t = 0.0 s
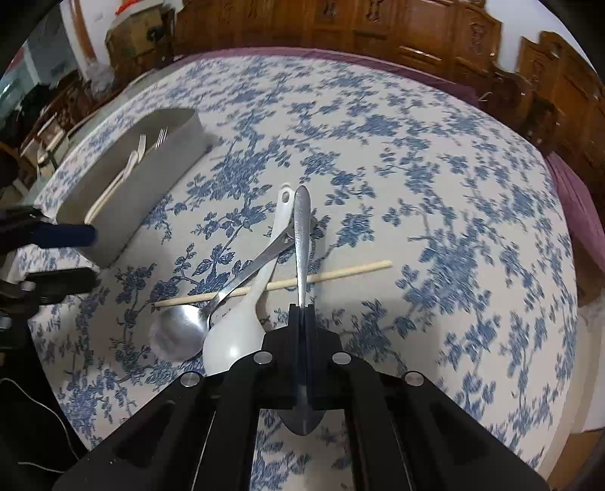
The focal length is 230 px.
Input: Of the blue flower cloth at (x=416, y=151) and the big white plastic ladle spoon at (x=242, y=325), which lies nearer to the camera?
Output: The big white plastic ladle spoon.
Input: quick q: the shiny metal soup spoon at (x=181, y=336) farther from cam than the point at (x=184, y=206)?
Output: No.
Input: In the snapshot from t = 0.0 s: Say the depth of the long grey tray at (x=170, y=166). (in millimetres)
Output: 212 millimeters.
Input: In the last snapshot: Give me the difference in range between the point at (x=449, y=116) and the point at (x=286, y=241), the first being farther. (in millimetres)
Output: 108 millimeters.
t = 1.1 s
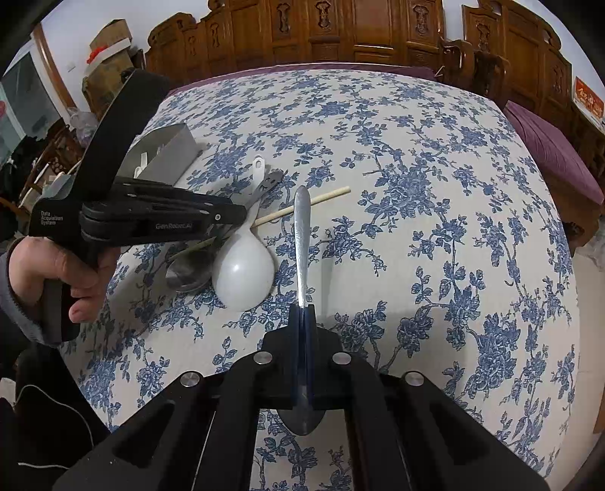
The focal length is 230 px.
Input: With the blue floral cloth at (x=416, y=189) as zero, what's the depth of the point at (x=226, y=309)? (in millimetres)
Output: -33 millimeters.
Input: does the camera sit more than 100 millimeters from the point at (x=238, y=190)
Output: Yes.
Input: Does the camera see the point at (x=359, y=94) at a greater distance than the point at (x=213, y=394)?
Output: Yes.
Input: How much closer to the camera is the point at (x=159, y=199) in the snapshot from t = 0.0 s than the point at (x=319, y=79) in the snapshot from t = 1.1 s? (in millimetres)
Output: 206 millimeters.
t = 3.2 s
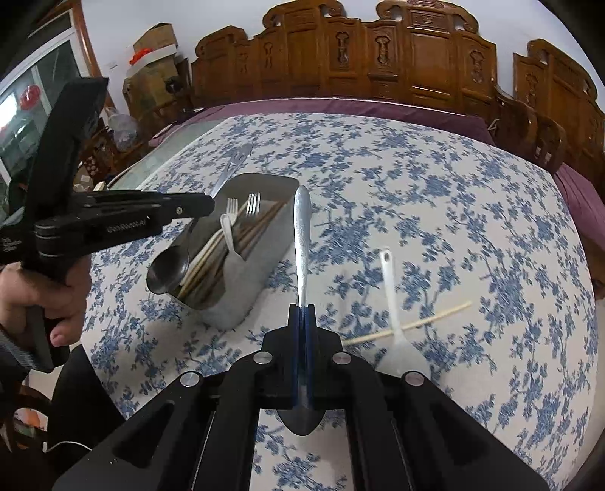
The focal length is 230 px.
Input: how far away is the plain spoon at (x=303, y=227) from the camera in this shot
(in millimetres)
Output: 148 millimeters.
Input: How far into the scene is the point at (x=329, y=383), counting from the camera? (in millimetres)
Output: 71 millimeters.
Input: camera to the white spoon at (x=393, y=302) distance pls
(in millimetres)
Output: 229 millimeters.
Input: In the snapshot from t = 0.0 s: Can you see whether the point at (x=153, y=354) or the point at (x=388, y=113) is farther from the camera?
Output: The point at (x=388, y=113).
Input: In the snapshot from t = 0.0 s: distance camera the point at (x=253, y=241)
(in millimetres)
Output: 190 millimeters.
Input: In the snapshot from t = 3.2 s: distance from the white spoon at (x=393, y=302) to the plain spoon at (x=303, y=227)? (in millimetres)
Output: 144 millimeters.
